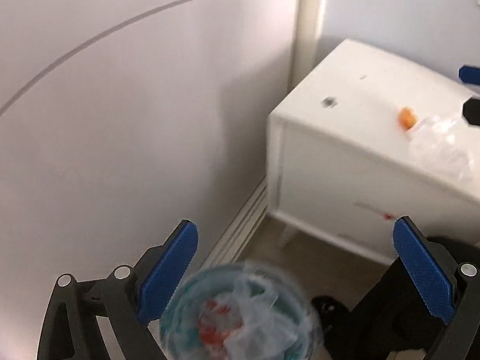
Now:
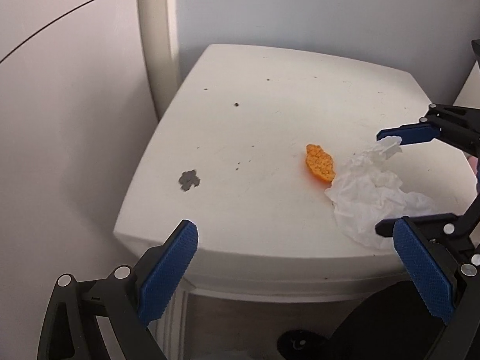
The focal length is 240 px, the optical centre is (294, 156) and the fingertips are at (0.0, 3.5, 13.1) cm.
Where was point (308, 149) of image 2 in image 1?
[404, 111]
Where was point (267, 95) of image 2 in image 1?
[383, 78]
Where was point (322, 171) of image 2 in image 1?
[409, 121]
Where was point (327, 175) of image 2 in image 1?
[411, 124]
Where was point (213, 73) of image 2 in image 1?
[348, 55]
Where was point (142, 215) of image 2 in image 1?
[293, 110]
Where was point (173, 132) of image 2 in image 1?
[320, 79]
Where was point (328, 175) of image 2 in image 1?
[412, 124]
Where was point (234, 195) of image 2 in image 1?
[355, 117]
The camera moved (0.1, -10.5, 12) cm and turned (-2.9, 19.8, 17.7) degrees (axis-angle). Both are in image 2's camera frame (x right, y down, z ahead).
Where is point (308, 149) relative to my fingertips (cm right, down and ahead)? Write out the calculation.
Match in image 1: (404, 111)
Lens distortion: too large to triangulate
Depth ~ 23.2 cm
Right of the camera = (x - centre x) * depth / focal length = (308 - 294) * 23.2 / 240 = 1.4 cm
Down from the camera = (y - centre y) * depth / focal length = (149 - 156) * 23.2 / 240 = -0.7 cm
From the fingertips = (right, down, depth) - fingertips = (1.4, -0.7, 23.2) - (0.0, 3.5, 13.1) = (1.4, -4.2, 10.1) cm
If I closed now, would that point be between the fingertips? no
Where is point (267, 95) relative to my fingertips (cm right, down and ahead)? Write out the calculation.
Match in image 1: (383, 78)
Lens distortion: too large to triangulate
Depth ~ 29.1 cm
Right of the camera ~ -3.3 cm
Down from the camera ~ -7.6 cm
From the fingertips = (right, down, depth) - fingertips = (-3.3, -7.6, 29.1) - (0.0, 3.5, 13.1) = (-3.3, -11.1, 16.0) cm
If I closed now, would that point be between the fingertips? no
